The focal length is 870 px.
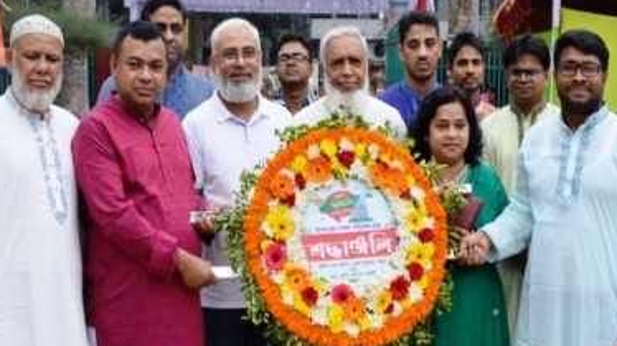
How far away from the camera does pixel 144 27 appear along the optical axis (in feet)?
10.5

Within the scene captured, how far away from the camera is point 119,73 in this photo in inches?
127

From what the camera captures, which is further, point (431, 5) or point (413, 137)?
point (431, 5)

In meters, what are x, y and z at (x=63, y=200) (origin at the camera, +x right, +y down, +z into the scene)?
(-0.88, 0.10, 3.12)

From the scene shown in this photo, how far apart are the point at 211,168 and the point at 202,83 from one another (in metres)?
1.08

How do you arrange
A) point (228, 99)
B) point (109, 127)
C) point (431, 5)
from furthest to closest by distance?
point (431, 5), point (228, 99), point (109, 127)

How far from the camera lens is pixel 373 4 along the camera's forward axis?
16888mm

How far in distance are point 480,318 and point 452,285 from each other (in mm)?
174

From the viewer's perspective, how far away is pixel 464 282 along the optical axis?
3390 mm

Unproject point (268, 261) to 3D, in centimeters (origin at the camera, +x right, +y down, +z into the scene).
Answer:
(-15, 33, 323)

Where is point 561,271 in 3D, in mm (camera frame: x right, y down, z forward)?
(934, 363, 3224)

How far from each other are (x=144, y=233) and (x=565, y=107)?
1.64m

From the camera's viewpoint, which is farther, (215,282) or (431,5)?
(431,5)

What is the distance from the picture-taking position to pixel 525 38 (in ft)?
13.1

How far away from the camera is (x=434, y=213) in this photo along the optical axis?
3.30 metres

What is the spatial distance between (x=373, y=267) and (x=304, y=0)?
13952mm

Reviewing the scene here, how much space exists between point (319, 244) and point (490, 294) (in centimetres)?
70

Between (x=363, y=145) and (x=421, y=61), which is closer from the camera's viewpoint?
(x=363, y=145)

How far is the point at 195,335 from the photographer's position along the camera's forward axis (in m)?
3.27

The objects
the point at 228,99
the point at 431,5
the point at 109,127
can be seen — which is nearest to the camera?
the point at 109,127

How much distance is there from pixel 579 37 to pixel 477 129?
52 centimetres

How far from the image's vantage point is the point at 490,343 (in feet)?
11.1

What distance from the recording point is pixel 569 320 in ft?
10.6
